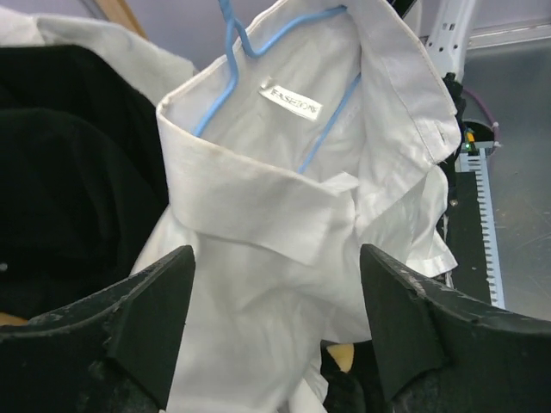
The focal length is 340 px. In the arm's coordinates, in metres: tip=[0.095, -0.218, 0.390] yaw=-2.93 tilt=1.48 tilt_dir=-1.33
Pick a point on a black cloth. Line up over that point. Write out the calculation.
Black cloth: pixel (83, 182)
Where the gripper would land: (365, 367)
Offset right in the picture ~ -0.292 m
Offset up in the picture ~ 0.193 m
Picture right, in the arm's axes = (cos(yaw), sin(yaw)) = (cos(-2.93), sin(-2.93)) = (-0.978, -0.210)
Picture up, in the arm's axes = (-sin(yaw), cos(yaw)) = (0.210, -0.978)
Move = offset right * picture right + offset up * picture up = -0.292 * (-0.978, -0.210) + 0.193 * (0.210, -0.978) = (0.326, -0.127) m
Target = tip + move = (0.095, -0.218) + (0.326, -0.127) = (0.421, -0.345) m
Distance to move = sqrt(0.326**2 + (-0.127)**2) = 0.350 m
Lined up to begin with (within 0.02 m)? 0.350 >= 0.02, so no
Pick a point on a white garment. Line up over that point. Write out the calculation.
White garment: pixel (153, 70)
Where the gripper would land: (365, 367)
Offset right in the picture ~ -0.206 m
Offset up in the picture ~ 0.347 m
Picture right, in the arm's axes = (cos(yaw), sin(yaw)) = (cos(-2.93), sin(-2.93)) = (-0.978, -0.210)
Picture up, in the arm's axes = (-sin(yaw), cos(yaw)) = (0.210, -0.978)
Move = offset right * picture right + offset up * picture up = -0.206 * (-0.978, -0.210) + 0.347 * (0.210, -0.978) = (0.274, -0.296) m
Target = tip + move = (0.095, -0.218) + (0.274, -0.296) = (0.369, -0.514) m
Distance to move = sqrt(0.274**2 + (-0.296)**2) = 0.403 m
Lined up to begin with (within 0.02 m)? 0.403 >= 0.02, so no
